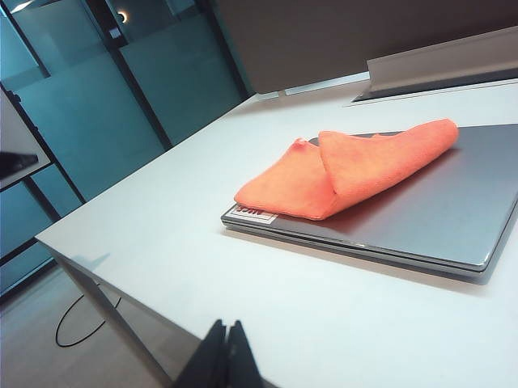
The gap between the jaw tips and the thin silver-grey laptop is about two hundred seventy-nine millimetres.
